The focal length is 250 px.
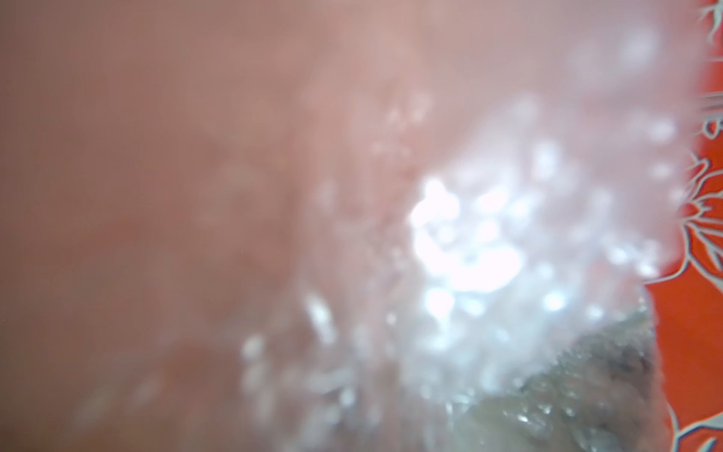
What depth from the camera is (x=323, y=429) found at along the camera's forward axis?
6.2cm

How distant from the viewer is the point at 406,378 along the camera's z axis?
0.069 m

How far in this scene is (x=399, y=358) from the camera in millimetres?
71

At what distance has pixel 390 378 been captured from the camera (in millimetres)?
69

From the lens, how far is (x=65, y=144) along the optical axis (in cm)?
4.7

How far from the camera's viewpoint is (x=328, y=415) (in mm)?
63
